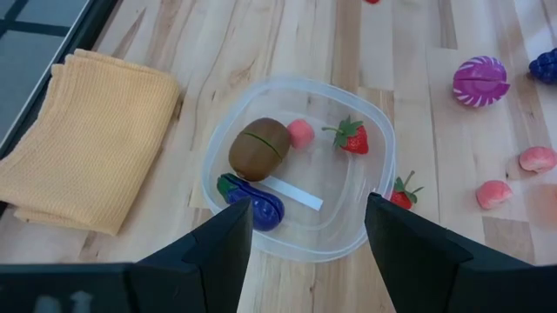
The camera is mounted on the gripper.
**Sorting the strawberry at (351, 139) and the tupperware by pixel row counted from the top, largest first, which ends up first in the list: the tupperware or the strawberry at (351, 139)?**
The tupperware

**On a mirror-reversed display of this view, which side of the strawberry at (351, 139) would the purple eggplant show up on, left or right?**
Right

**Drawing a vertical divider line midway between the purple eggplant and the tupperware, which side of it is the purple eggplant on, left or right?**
Left

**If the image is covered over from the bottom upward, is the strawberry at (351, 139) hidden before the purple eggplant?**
No

